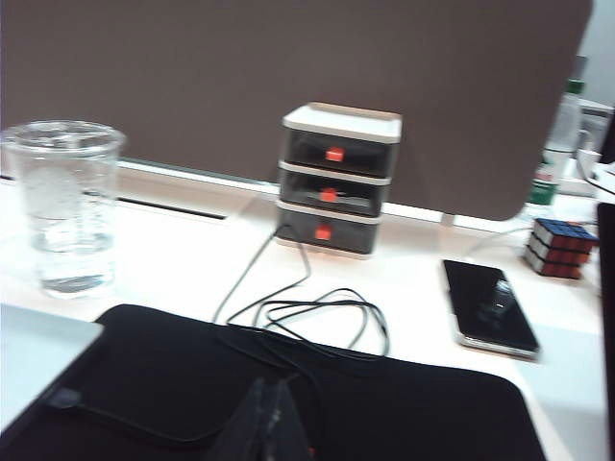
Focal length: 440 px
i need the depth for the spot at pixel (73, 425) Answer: 273 mm
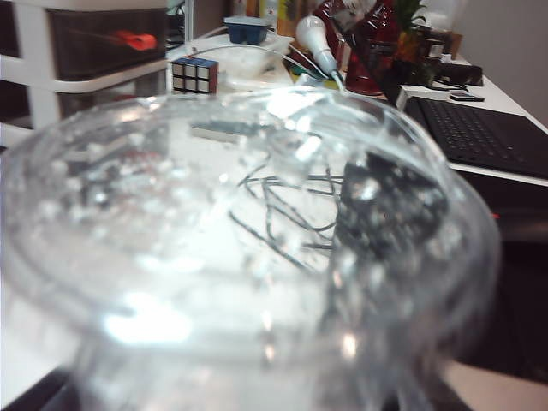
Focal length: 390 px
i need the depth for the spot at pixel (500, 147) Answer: 545 mm
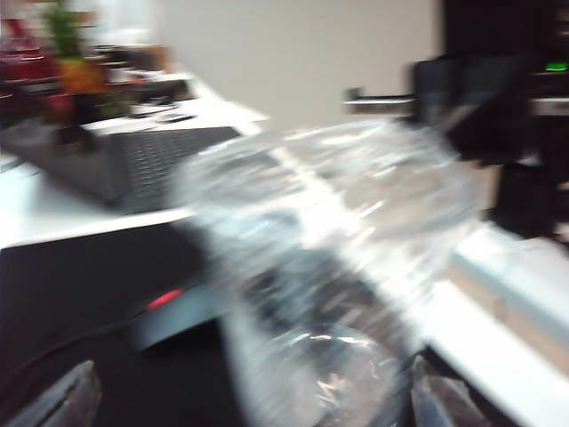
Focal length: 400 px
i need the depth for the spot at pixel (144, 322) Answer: 263 mm
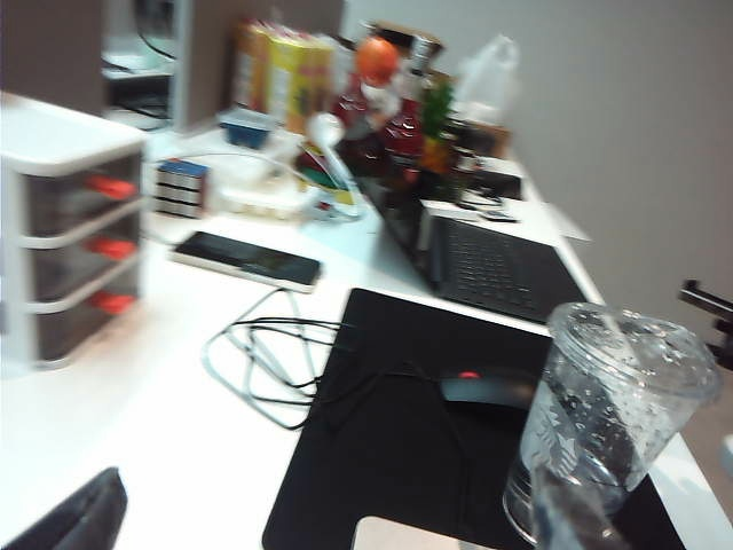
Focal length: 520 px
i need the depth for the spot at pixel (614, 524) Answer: 368 mm
